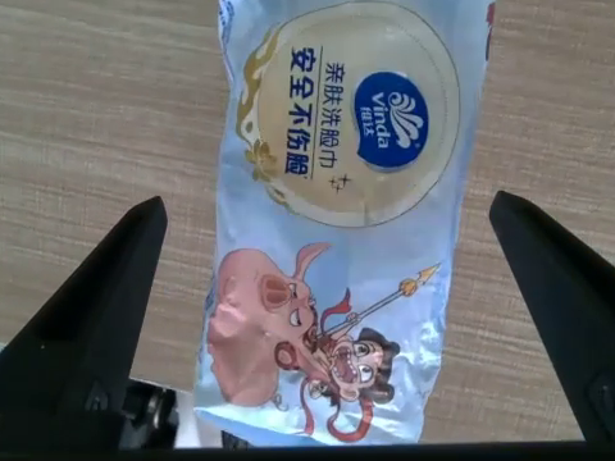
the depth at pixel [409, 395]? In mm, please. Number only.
120

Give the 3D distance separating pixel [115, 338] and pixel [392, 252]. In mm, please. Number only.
70

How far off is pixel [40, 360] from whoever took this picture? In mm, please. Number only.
69

